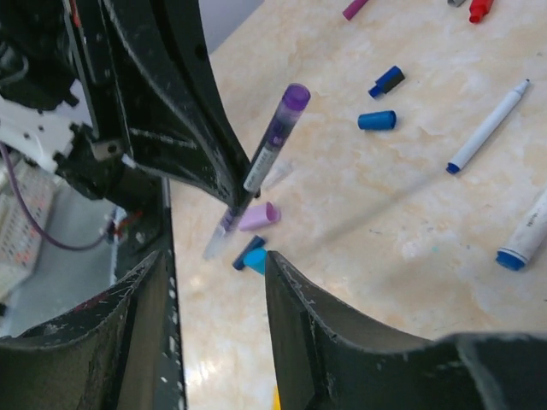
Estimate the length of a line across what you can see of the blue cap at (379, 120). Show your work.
True size ≈ 3.3 cm
Opposite edges: (357, 123), (395, 119)
Size in pixels = √((395 - 357)² + (123 - 119)²) = 38 px
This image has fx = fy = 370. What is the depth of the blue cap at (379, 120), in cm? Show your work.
Distance = focal length × true size / size in pixels = 370 × 3.3 / 38 = 32.1 cm
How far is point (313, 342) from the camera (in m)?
0.07
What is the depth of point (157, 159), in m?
0.22
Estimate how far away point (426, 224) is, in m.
0.27
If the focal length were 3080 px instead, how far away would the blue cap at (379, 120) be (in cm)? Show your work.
Distance = focal length × true size / size in pixels = 3080 × 3.3 / 38 = 267.5 cm
